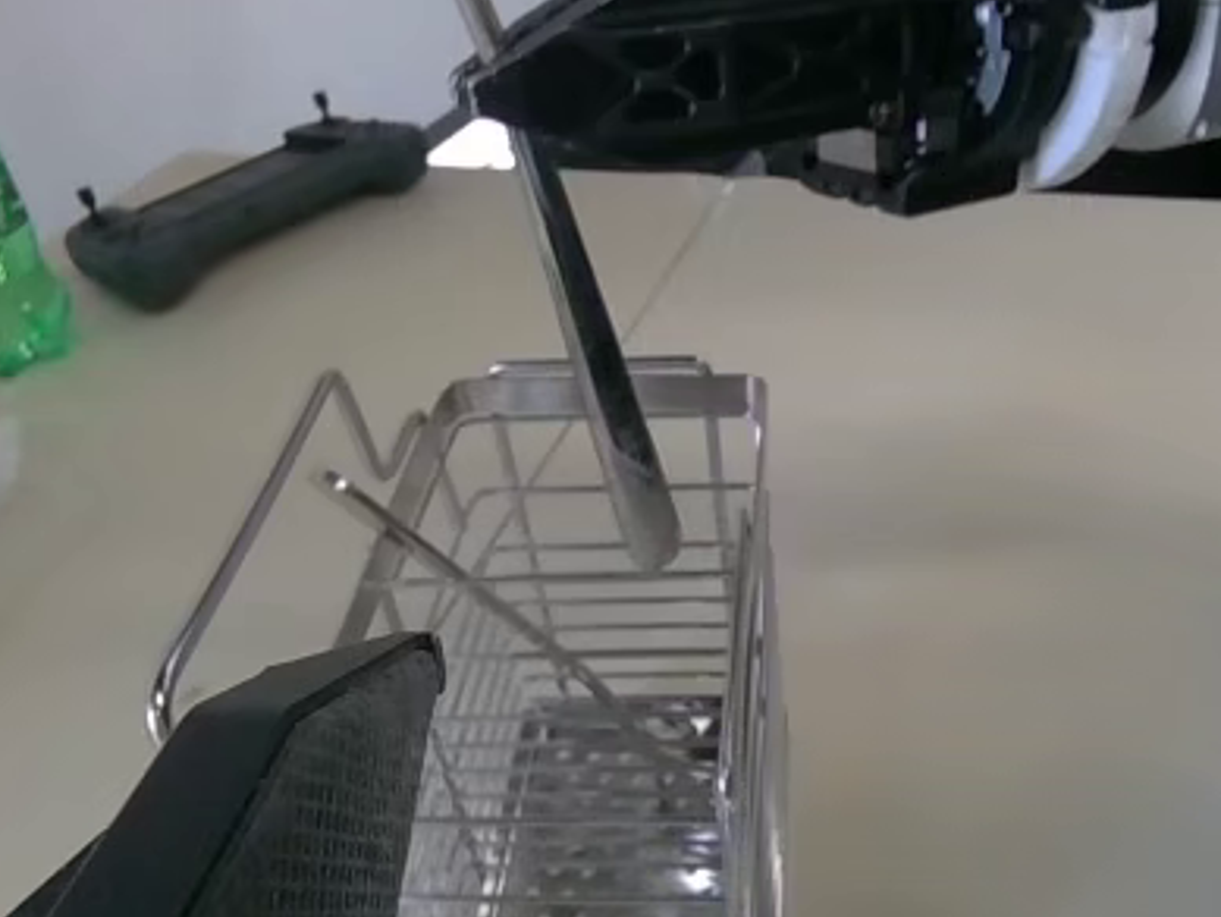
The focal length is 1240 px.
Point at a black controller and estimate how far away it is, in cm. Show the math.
Pixel: (262, 171)
Endpoints: (78, 269), (424, 126)
Size in the image = sqrt((424 - 78)^2 + (269 - 126)^2) = 374 px
True size ≈ 21.8 cm
Distance = focal length * true size / size in the image = 1240 * 21.8 / 374 = 72.3 cm
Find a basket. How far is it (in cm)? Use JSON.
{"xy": [566, 802], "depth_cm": 36.3}
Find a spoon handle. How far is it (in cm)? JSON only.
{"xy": [579, 296], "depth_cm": 22.5}
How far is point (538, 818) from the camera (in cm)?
36.1
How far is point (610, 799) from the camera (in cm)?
36.2
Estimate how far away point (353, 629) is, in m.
0.229
